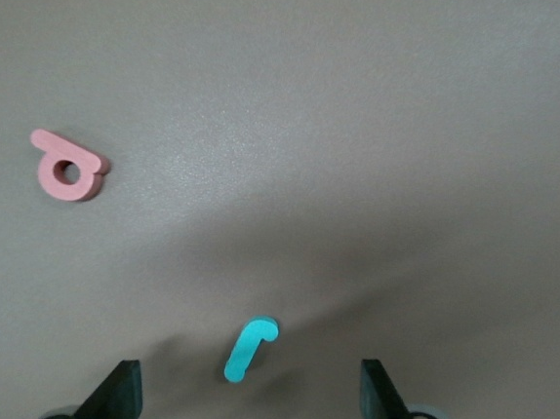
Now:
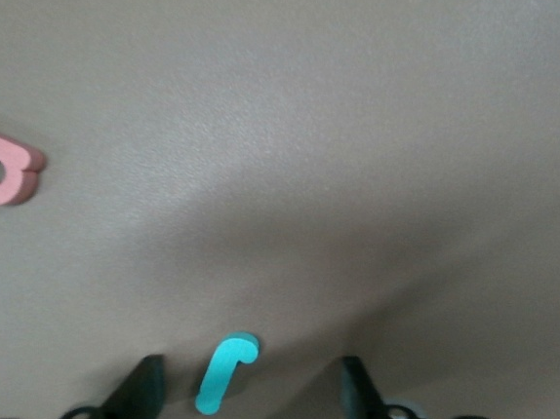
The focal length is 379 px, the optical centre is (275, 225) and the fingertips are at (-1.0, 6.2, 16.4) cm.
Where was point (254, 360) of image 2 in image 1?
[275, 338]
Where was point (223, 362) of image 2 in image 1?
[249, 340]
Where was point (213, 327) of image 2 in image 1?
[240, 311]
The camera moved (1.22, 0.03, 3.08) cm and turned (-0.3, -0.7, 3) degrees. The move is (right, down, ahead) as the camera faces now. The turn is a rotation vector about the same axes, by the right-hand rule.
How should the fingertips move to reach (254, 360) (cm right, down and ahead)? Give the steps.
Same point in image 1: (275, 338)
Lens distortion: small
With the camera's turn undone = (275, 338) rotated by (0.3, 0.7, -3) degrees = (285, 336)
Disparity in x = 285 - 254 = 31 px
Pixels from centre = 285 - 275 = 10 px
Depth = (focal length * move right - pixels from centre * move ahead) / disparity = (379 * 1.22 - 10 * 3.08) / 31 = (462.38 - 30.8) / 31 = 431.58 / 31 = 13.9 cm
Right of the camera = (x - centre x) * depth / focal length = (254 - 275) * 13.9 / 379 = -0.8 cm
Down from the camera = (y - centre y) * depth / focal length = (360 - 225) * 13.9 / 379 = 5.0 cm
From the fingertips = (right, down, depth) - fingertips = (-0.8, 5.0, 13.9) - (-1.0, 6.2, 16.4) = (0.2, -1.2, -2.5) cm
Between the fingers? maybe
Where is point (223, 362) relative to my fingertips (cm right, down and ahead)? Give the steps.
Same point in image 1: (249, 340)
Lens distortion: small
With the camera's turn undone = (249, 340) rotated by (0.3, 0.7, -3) degrees = (260, 339)
Disparity in x = 260 - 223 = 37 px
Pixels from centre = 260 - 275 = -15 px
Depth = (focal length * move right - pixels from centre * move ahead) / disparity = (379 * 1.22 - (-15) * 3.08) / 37 = (462.38 - (-46.2)) / 37 = 508.58 / 37 = 13.7 cm
Right of the camera = (x - centre x) * depth / focal length = (223 - 275) * 13.7 / 379 = -1.9 cm
Down from the camera = (y - centre y) * depth / focal length = (362 - 225) * 13.7 / 379 = 5.0 cm
From the fingertips = (right, down, depth) - fingertips = (-1.9, 5.0, 13.7) - (-1.0, 6.2, 16.4) = (-0.9, -1.2, -2.7) cm
Between the fingers? maybe
